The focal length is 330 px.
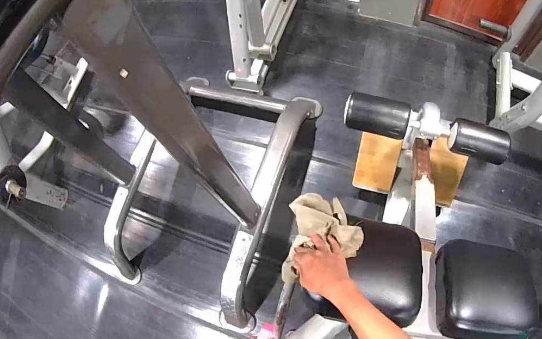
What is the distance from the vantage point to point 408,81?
149.1 centimetres

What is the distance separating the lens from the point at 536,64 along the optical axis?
130.2 cm

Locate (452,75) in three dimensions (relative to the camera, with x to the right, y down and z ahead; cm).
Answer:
(89.4, -49.5, 146.0)

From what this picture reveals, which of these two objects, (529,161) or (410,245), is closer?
(410,245)

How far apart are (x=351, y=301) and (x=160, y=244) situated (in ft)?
4.287

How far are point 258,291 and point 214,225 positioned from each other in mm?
367

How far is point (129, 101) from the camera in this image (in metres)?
0.453

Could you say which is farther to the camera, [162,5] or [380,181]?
[162,5]

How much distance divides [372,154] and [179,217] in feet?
3.140

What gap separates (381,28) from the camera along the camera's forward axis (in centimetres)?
165.8

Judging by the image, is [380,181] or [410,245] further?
[380,181]

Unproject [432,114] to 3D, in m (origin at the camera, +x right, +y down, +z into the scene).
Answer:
(0.520, -0.187, 0.990)

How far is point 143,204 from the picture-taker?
5.449 ft

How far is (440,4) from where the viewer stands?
1.430m

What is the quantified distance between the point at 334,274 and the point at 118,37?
1.571ft

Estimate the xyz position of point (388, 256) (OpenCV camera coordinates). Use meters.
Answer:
(0.243, 0.181, 0.649)

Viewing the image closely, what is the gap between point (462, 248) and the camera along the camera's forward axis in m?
0.646

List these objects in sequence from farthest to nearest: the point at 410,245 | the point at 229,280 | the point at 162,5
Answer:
the point at 162,5 → the point at 229,280 → the point at 410,245

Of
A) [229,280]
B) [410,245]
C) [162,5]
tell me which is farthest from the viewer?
[162,5]

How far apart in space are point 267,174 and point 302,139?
27.6 cm

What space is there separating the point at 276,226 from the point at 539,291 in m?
1.298

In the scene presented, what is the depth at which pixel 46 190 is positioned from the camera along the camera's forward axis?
63.57 inches

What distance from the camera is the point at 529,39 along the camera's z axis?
1304 millimetres
